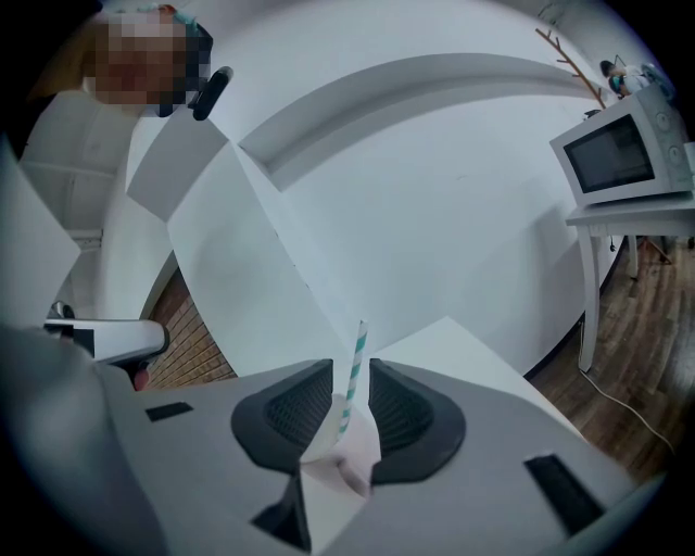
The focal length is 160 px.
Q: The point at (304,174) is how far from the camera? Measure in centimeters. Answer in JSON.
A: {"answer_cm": 54.7}
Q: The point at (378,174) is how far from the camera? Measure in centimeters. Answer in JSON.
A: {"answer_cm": 51.4}
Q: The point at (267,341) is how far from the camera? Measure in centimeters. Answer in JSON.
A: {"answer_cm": 41.7}
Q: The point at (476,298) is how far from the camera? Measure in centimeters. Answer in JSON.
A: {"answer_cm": 51.4}
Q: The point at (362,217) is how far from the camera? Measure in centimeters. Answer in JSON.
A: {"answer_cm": 53.9}
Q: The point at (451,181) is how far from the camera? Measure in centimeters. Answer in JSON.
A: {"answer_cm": 48.2}
